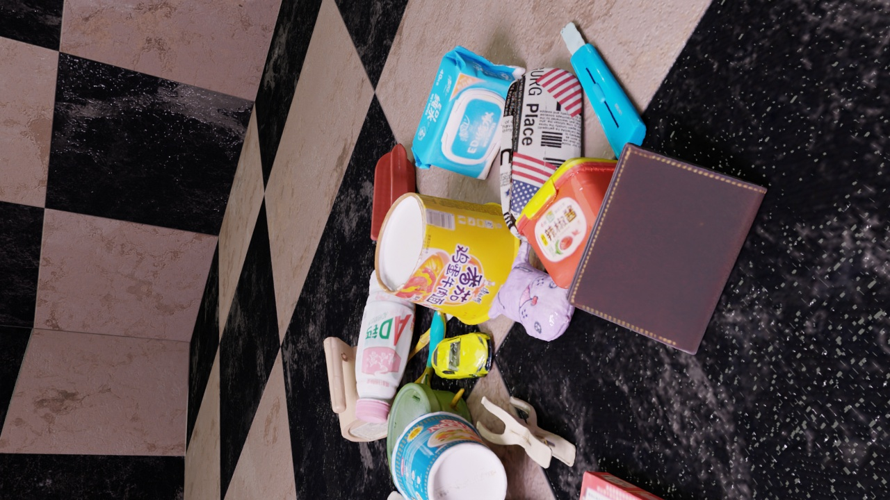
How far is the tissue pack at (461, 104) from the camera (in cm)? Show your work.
Edge pixels: (464, 47), (421, 168)
True size across the view ≈ 14.3 cm
Size in the image = √((464 - 421)² + (168 - 47)²) = 128 px
Focal length ≈ 640 px
Depth = focal length · true size / size in the image = 640 · 14.3 / 128 = 71.5 cm
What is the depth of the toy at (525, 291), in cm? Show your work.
Edge pixels: (527, 242), (490, 318)
True size across the view ≈ 7.8 cm
Size in the image = √((527 - 490)² + (318 - 242)²) = 85 px
Depth = focal length · true size / size in the image = 640 · 7.8 / 85 = 58.7 cm
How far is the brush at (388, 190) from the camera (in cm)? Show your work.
Edge pixels: (382, 156), (377, 240)
True size across the view ≈ 12.1 cm
Size in the image = √((382 - 377)² + (240 - 156)²) = 84 px
Depth = focal length · true size / size in the image = 640 · 12.1 / 84 = 92.2 cm
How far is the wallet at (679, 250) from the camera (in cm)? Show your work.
Edge pixels: (696, 166), (630, 330)
True size across the view ≈ 12.1 cm
Size in the image = √((696 - 630)² + (330 - 166)²) = 177 px
Depth = focal length · true size / size in the image = 640 · 12.1 / 177 = 43.8 cm
